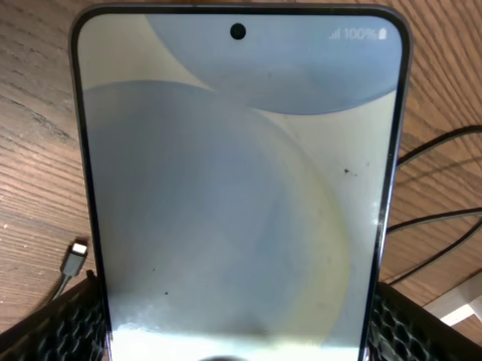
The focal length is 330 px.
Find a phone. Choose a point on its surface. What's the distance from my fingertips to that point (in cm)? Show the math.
Where the fingertips would meet: pixel (238, 296), depth ≈ 9.5 cm
Phone: pixel (237, 191), depth ≈ 7.7 cm
Forward = object depth − fingertip depth = 7.7 − 9.5 = -1.8 cm
Right of the fingertips ≈ 0.0 cm
Down from the fingertips ≈ -3.1 cm
Distance = √(forward² + right² + down²) = √((-1.8)² + 0.0² + (-3.1)²) = 3.6 cm
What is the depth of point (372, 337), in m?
0.090
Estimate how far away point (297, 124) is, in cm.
7.3
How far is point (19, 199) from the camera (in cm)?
17.5
